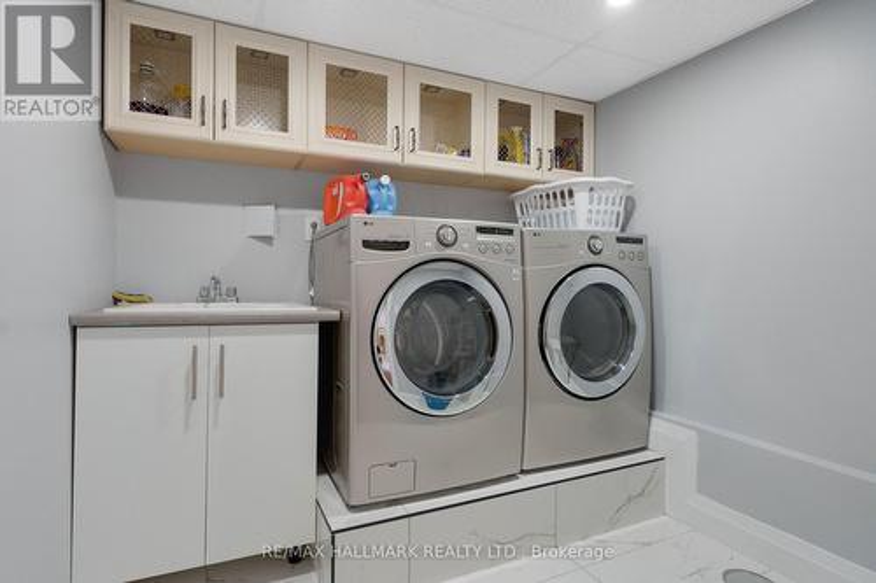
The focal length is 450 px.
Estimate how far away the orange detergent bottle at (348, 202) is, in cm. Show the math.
Edge pixels: (338, 175), (338, 221)
True size ≈ 20.7 cm
Size in the image = 221 − 175 = 46 px
Distance from the camera = focal length × true size ÷ size in the image = 450 × 20.7 ÷ 46 = 202.5 cm
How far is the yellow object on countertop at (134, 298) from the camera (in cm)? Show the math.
Edge pixels: (111, 297), (152, 297)
True size ≈ 17.2 cm
Size in the image = 152 − 111 = 41 px
Distance from the camera = focal length × true size ÷ size in the image = 450 × 17.2 ÷ 41 = 188.8 cm
